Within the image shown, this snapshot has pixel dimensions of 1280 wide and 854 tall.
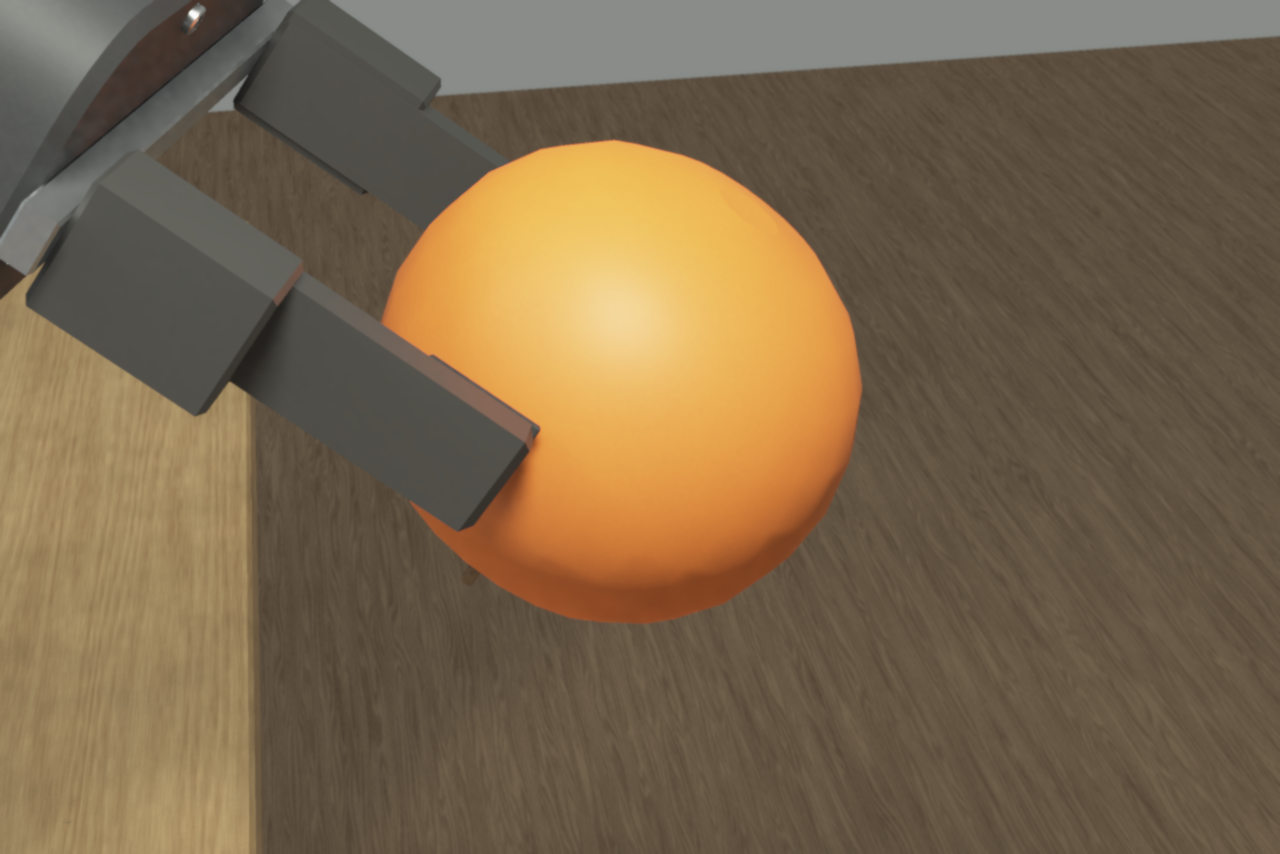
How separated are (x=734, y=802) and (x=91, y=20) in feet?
6.622

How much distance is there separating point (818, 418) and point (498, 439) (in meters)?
0.054

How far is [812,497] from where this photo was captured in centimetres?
34.0

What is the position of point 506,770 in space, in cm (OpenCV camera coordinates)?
(-14.5, 37.3, 230.7)

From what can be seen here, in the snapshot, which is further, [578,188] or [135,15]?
[578,188]

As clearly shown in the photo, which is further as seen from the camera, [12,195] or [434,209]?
[434,209]

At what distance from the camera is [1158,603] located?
2.588m

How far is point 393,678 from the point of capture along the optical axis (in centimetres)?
247.4

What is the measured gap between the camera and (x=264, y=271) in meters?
0.298

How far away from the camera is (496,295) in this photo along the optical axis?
1.060 feet

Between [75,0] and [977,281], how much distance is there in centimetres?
328.2

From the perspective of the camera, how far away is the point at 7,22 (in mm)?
284

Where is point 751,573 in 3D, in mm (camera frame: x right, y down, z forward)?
(18, 24, 343)

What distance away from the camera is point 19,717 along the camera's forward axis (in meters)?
0.779

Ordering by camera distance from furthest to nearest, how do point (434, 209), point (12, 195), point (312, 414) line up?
point (434, 209) → point (312, 414) → point (12, 195)

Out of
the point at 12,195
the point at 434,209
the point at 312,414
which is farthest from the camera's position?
the point at 434,209

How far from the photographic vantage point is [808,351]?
33.1 centimetres

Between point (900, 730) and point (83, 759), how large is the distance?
1.691 metres

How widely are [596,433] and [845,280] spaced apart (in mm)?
3229

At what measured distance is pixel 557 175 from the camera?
0.335 m

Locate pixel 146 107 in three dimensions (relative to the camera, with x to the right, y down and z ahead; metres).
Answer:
(-0.077, -0.050, 0.331)

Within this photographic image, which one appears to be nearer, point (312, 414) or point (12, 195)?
point (12, 195)

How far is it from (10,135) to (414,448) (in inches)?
2.82
